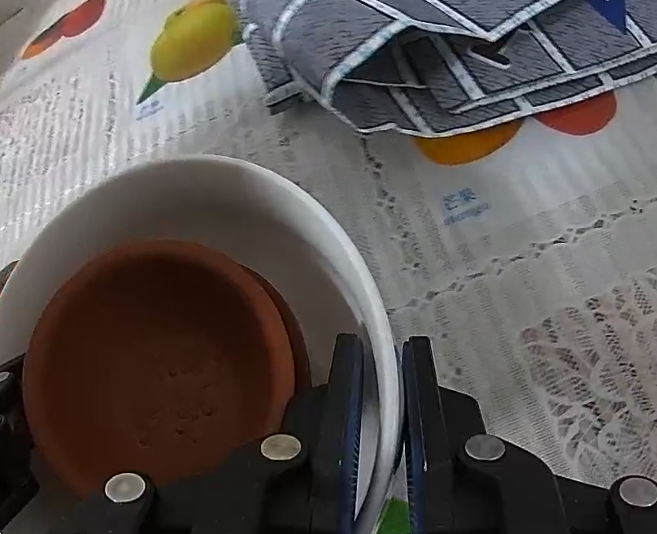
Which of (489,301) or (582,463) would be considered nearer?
(582,463)

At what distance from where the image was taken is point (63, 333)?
4.79 inches

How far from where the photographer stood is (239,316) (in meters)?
0.13

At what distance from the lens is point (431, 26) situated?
136mm

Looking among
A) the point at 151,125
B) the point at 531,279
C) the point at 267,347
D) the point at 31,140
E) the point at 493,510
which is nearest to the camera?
the point at 493,510

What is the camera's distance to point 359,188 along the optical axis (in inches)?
7.19

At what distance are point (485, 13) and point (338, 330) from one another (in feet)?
0.41

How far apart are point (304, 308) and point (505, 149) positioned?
3.84 inches

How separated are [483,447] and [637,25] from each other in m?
0.18

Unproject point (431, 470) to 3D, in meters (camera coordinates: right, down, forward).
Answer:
(0.016, 0.034, 0.076)

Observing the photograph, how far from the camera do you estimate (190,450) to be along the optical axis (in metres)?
0.13

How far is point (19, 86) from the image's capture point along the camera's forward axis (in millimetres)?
302

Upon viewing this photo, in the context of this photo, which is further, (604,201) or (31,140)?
(31,140)

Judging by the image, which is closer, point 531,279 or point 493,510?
point 493,510

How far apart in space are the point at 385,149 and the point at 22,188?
0.21 meters

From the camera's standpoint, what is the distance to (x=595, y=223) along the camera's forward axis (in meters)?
0.15

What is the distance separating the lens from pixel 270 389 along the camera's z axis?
0.12 meters

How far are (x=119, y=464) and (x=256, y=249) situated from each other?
7.0 cm

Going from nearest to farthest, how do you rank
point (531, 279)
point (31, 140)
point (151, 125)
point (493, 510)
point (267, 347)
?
point (493, 510), point (267, 347), point (531, 279), point (151, 125), point (31, 140)

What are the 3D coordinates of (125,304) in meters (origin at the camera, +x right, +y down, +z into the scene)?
(-0.056, 0.011, 0.131)

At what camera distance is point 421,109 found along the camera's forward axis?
0.16 m

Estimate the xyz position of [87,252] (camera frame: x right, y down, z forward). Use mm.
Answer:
(-73, -3, 138)

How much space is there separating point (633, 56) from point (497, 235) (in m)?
0.09
